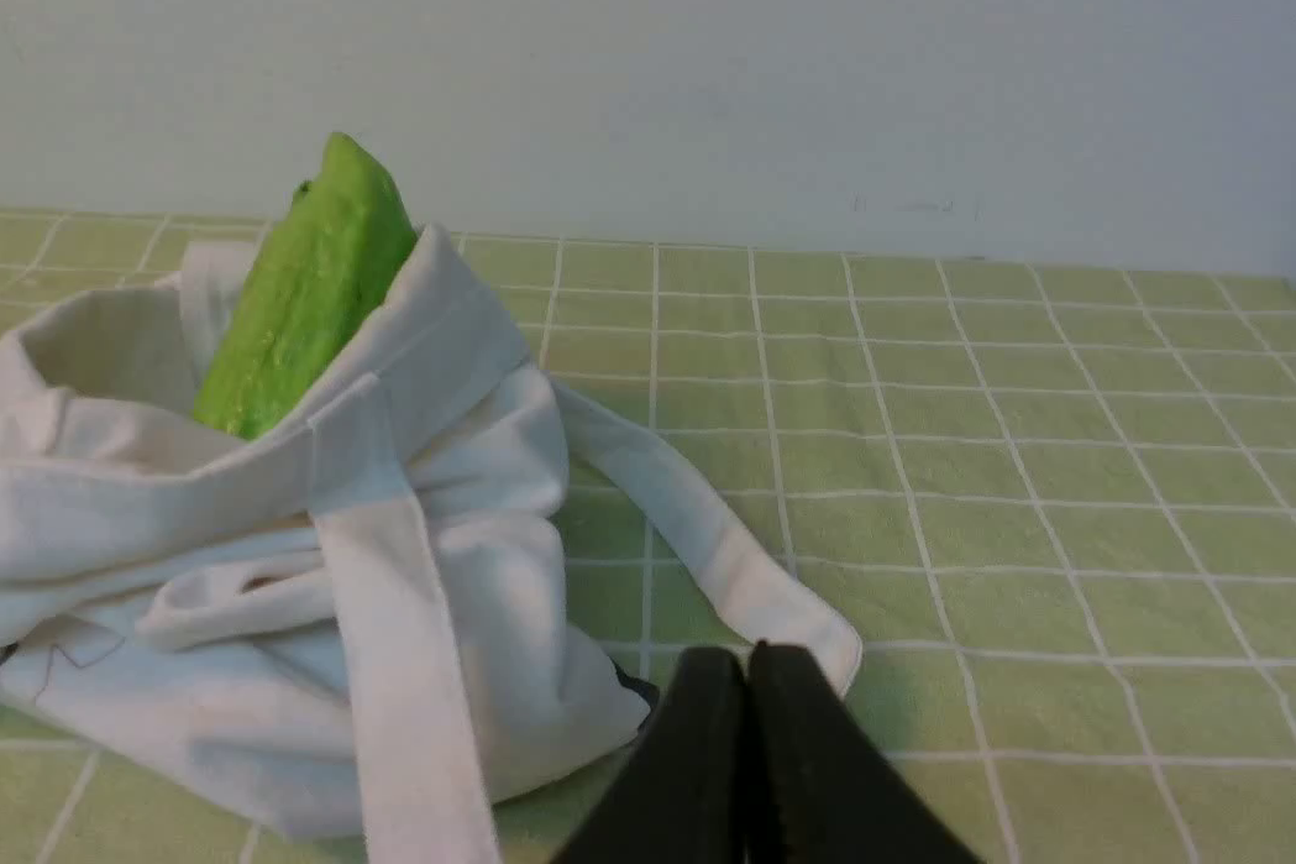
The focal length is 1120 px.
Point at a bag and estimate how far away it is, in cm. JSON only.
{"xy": [268, 606], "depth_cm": 25.5}
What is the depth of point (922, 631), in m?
0.361
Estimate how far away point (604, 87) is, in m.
0.520
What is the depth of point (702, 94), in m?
0.524
